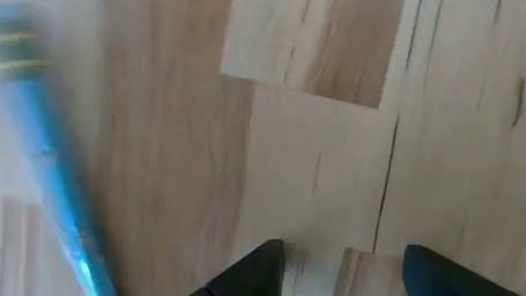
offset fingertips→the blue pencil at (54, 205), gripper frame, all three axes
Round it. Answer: Move the gripper 0.08 m to the left, 0.02 m up and 0.01 m back.
